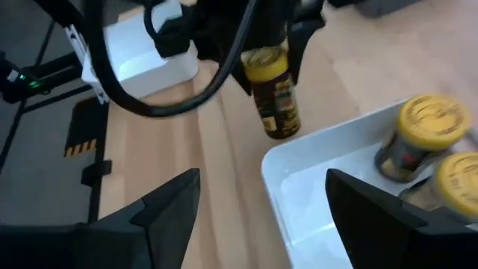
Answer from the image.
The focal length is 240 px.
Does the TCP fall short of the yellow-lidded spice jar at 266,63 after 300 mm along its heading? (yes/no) no
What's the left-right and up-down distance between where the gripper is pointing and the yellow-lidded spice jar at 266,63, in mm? About 14 mm to the right and 39 mm up.
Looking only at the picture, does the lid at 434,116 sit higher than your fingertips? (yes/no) Yes.
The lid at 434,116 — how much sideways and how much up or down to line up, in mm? 150 mm to the right and 1 mm up.
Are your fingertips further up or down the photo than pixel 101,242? The fingertips are further up in the photo.
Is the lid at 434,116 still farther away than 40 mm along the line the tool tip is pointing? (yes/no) yes
